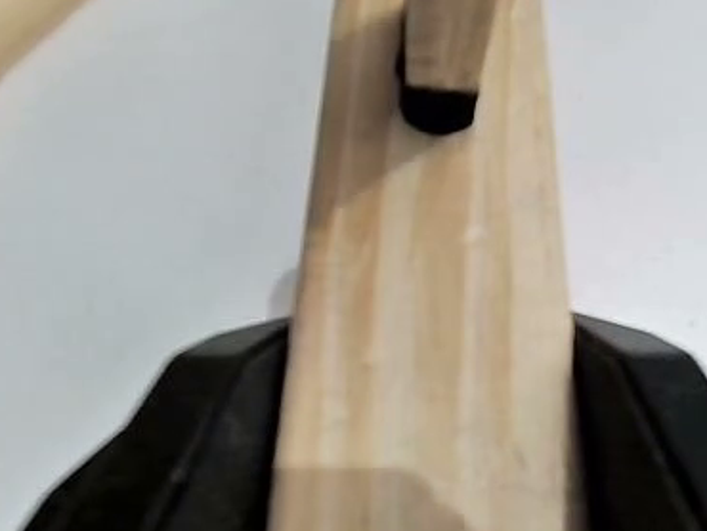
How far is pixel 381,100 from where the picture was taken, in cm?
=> about 10.5 cm
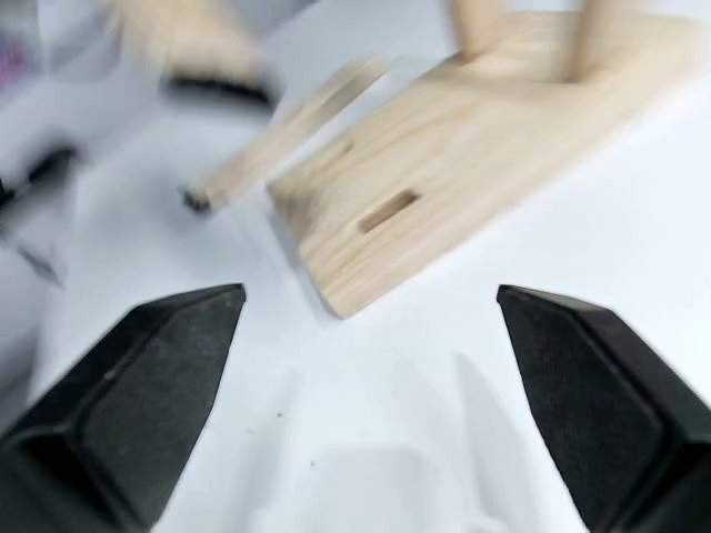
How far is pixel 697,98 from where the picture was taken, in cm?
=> about 16.9 cm
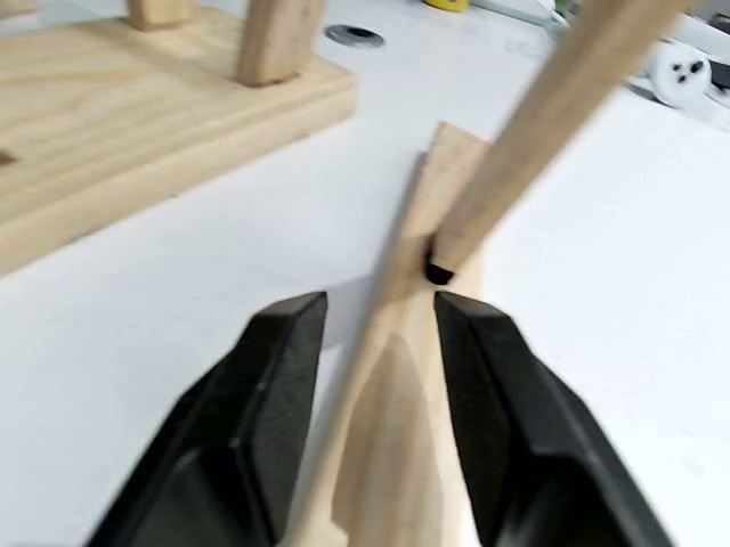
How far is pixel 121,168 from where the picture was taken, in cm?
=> about 12.9 cm
